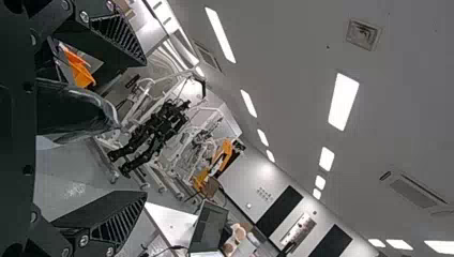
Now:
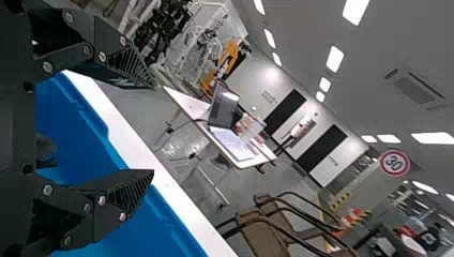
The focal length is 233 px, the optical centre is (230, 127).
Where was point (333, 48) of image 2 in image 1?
[324, 149]
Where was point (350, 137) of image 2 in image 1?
[356, 240]
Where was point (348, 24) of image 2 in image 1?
[334, 129]
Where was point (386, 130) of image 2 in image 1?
[393, 234]
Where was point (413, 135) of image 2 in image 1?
[426, 242]
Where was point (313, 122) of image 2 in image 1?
[312, 222]
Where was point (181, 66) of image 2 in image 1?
[175, 164]
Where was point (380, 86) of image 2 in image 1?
[377, 186]
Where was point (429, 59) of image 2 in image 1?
[419, 163]
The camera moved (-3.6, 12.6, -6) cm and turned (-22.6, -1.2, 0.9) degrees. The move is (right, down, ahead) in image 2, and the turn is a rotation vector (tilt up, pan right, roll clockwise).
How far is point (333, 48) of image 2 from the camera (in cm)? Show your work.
In image 1: (324, 149)
Lens distortion: small
Corrected for the turn = (324, 149) rotated by (22.6, 1.2, -0.9) degrees = (334, 53)
Parallax in y = 53 - 48 = 5 px, too small to triangulate
Depth: about 451.0 cm
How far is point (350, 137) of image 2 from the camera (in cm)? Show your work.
In image 1: (356, 240)
Lens distortion: small
Corrected for the turn = (356, 240) rotated by (22.6, 1.2, -0.9) degrees = (351, 139)
Parallax in y = 139 - 137 = 2 px, too small to triangulate
Depth: about 825.6 cm
